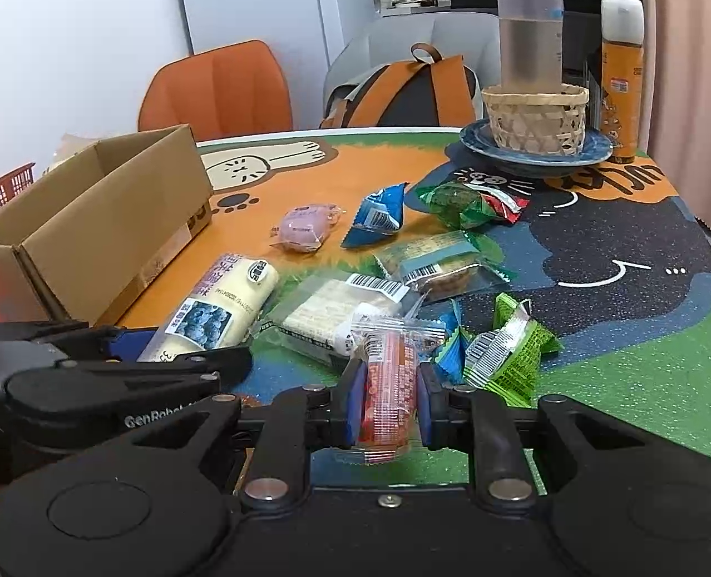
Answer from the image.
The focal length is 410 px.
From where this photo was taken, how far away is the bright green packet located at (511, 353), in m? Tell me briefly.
Looks like 0.180 meters.
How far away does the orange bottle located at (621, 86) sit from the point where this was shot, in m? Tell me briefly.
It's 0.331 meters away.
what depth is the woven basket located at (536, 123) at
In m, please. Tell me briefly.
Close to 0.336 meters.
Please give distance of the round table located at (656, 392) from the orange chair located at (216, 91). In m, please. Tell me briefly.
Close to 1.283 meters.
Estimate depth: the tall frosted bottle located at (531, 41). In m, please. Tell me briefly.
Somewhere near 0.302 meters.
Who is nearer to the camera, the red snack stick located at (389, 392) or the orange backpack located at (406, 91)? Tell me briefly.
I'd say the red snack stick.
